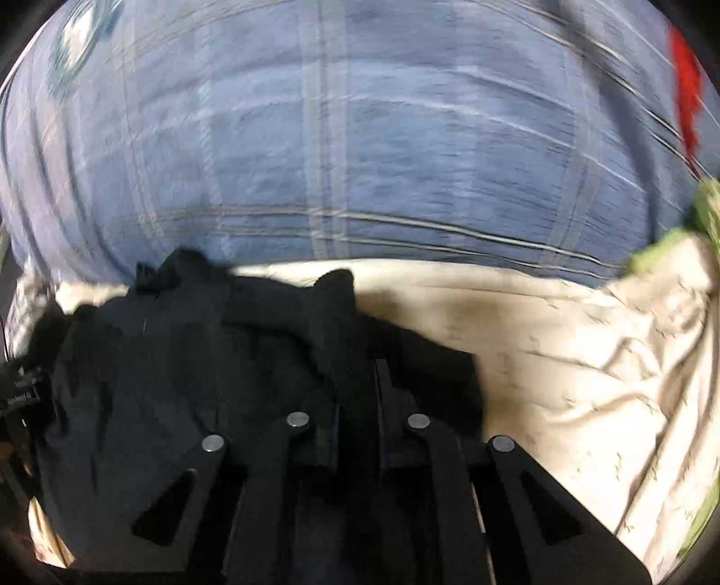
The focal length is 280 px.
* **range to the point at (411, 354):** 14.3 cm.
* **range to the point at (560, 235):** 13.6 cm.
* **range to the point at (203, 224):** 16.6 cm.
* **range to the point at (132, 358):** 14.4 cm.
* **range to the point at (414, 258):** 16.2 cm.
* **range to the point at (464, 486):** 4.9 cm.
